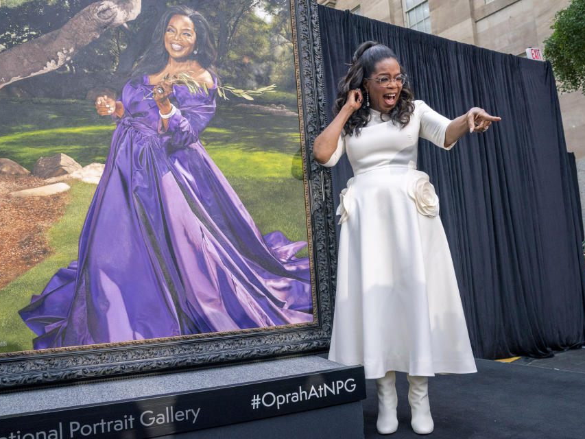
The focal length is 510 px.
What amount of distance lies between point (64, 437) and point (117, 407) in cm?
18

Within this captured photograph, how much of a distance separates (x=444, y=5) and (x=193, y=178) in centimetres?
1208

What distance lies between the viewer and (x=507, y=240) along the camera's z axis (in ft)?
16.5

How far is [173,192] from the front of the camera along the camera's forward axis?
2.65m

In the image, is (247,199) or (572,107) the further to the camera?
(572,107)

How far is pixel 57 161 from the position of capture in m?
2.46

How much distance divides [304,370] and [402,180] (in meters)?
0.98

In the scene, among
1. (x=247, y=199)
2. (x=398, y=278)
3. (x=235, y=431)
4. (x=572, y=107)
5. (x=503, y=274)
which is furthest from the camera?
(x=572, y=107)

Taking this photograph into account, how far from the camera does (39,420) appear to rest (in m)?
1.73

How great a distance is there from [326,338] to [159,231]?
3.59ft

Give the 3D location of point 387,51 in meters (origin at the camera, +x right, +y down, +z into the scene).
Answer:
(0.45, -0.80, 2.45)

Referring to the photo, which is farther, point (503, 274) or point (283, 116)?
point (503, 274)

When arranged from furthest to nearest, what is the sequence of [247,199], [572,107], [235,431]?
[572,107] > [247,199] > [235,431]

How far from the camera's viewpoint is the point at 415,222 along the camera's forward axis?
2345mm

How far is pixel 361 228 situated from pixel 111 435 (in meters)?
1.33

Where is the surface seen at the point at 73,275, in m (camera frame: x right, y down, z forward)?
(-1.02, 0.26, 2.41)

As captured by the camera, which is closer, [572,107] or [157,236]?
[157,236]

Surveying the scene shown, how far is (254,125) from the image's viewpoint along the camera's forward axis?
2875mm

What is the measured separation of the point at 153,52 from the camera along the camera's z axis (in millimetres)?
2690

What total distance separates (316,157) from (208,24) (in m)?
1.01

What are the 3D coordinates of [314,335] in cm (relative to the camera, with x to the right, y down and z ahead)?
(12, 64, 285)

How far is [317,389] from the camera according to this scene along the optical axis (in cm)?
208

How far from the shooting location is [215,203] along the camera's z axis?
107 inches
